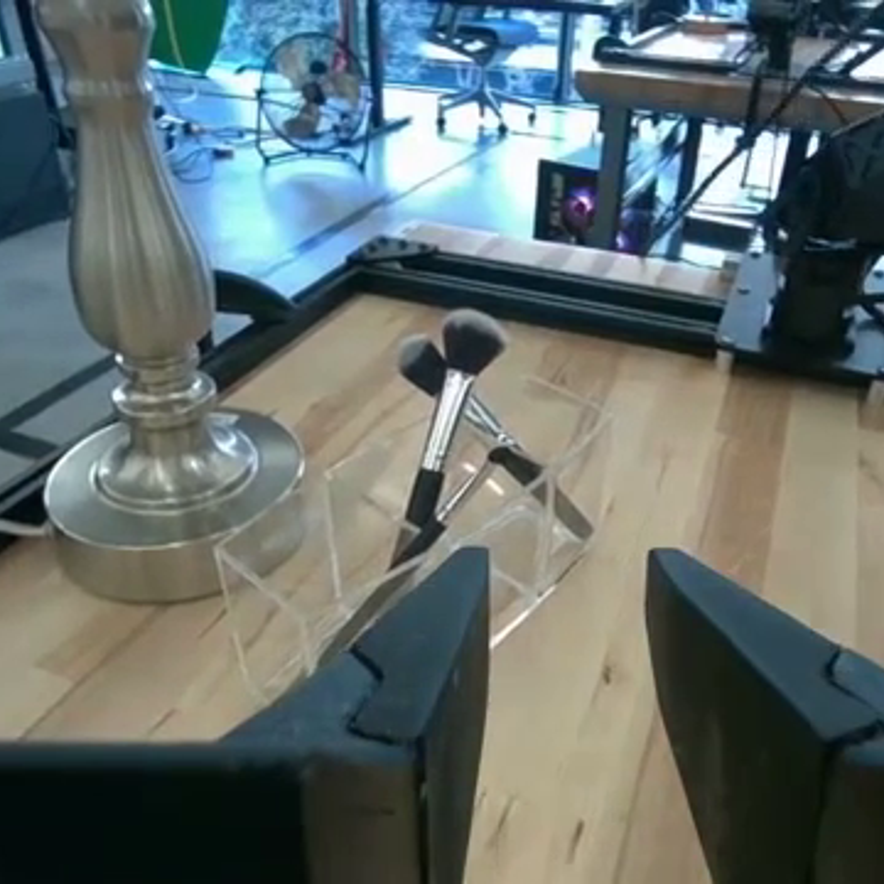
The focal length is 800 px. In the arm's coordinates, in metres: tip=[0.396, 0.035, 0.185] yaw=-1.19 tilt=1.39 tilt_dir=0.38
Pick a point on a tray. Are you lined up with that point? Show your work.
Tray: pixel (288, 590)
Where the gripper would land if lowered vertically: below the picture
Error right in the picture ~ -0.113 m
Error up in the picture ~ 0.211 m
Picture right, in the arm's axes = (cos(yaw), sin(yaw)) = (cos(-1.19), sin(-1.19)) = (0.372, -0.928)
Picture up, in the arm's axes = (-sin(yaw), cos(yaw)) = (0.928, 0.372)
Move = error right * picture right + error up * picture up = -0.113 * (0.372, -0.928) + 0.211 * (0.928, 0.372) = (0.154, 0.183) m
Target = tip + move = (0.396, 0.035) + (0.154, 0.183) = (0.550, 0.218) m
Length of the move = sqrt(0.154**2 + 0.183**2) = 0.239 m
Lined up (within 0.02 m)? 0.239 >= 0.02, so no
